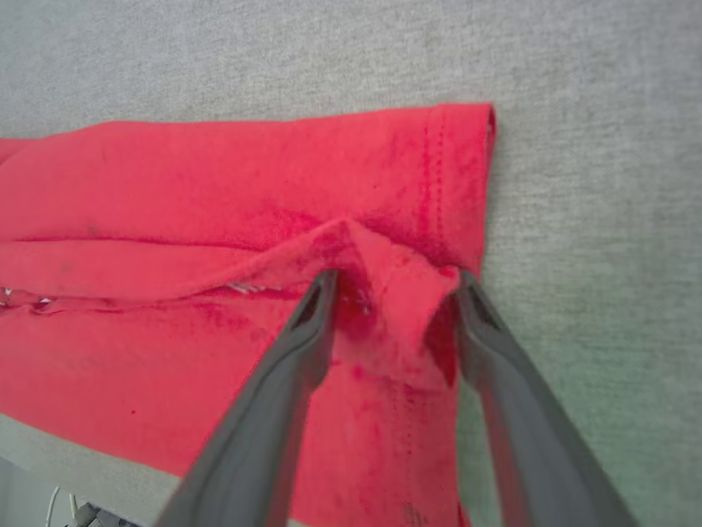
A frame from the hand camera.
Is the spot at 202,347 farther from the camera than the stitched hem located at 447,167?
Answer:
Yes.
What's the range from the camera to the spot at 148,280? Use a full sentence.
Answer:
The distance from the camera to the spot at 148,280 is 141 mm.
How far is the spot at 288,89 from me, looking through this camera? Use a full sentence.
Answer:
From where the picture was taken, the spot at 288,89 is about 135 mm away.
